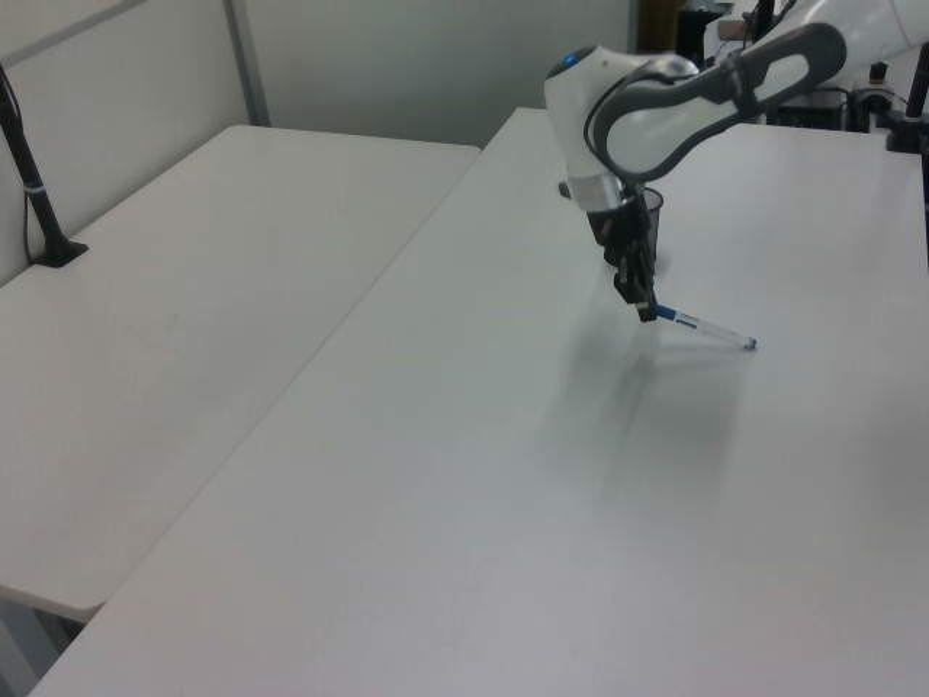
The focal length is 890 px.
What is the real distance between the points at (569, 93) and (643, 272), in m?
0.254
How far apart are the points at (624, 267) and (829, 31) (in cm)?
36.7
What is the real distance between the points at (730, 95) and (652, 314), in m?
0.359
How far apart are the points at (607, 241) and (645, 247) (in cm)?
6.5
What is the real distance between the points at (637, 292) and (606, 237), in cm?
8.1
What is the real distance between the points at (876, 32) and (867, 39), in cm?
0.9
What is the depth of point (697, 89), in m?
0.888
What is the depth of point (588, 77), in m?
1.004
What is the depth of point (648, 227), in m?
1.106
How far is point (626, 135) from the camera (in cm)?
92.2
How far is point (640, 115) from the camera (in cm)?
91.2
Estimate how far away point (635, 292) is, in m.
1.119
